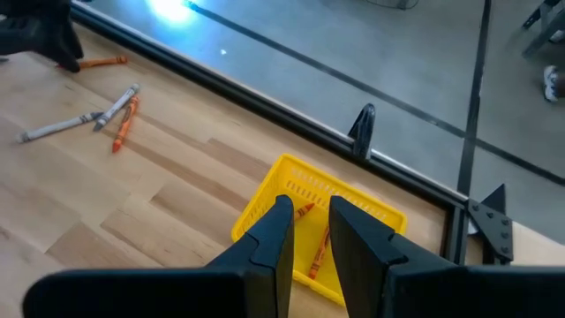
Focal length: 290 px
Q1. Give me the depth of the point at (x=320, y=194). Give it in cm. Just the number.
A1. 33.5

Q2. Is the gap between the camera and the point at (x=454, y=87) smaller than 500 cm? Return a boolean.
A2. true

Q3. From this vantage point, how far off is the point at (x=249, y=221)? Give it in cm. Just the number.
A3. 28.5

